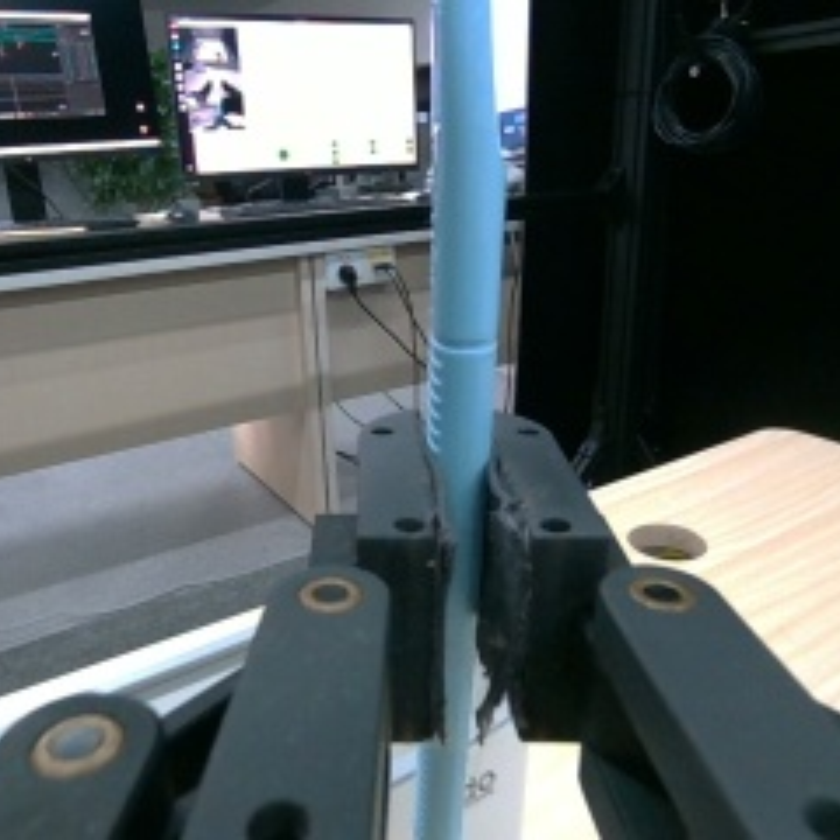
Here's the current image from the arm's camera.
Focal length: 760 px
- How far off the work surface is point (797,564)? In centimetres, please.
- 0.0 centimeters.
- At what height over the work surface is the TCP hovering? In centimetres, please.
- 21.2 centimeters.
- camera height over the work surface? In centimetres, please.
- 26.0 centimeters.
